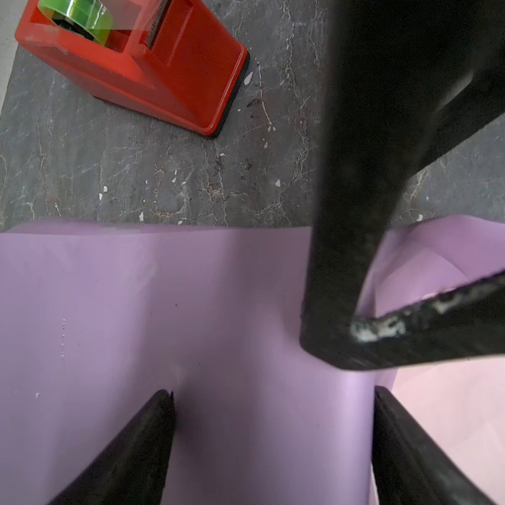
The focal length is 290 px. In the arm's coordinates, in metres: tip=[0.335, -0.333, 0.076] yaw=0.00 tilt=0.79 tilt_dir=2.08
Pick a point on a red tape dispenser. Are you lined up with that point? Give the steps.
Red tape dispenser: pixel (145, 63)
Spot straight below the gripper: (269, 412)
Error right in the image ≈ -0.071 m
Error up in the image ≈ 0.150 m
Image right, in the arm's axes = (cos(yaw), sin(yaw)) = (cos(0.00), sin(0.00)) = (1.000, 0.000)
Image up, in the arm's axes = (-sin(yaw), cos(yaw)) = (0.000, 1.000)
Move = error right × image right + error up × image up = -0.071 × (1.000, 0.000) + 0.150 × (0.000, 1.000) = (-0.071, 0.150) m
Target = tip + move = (0.335, -0.333) + (-0.071, 0.150) = (0.264, -0.183) m
Distance to move = √((-0.071)² + 0.150²) = 0.166 m
Lined up (within 0.02 m)? 0.166 ≥ 0.02, so no
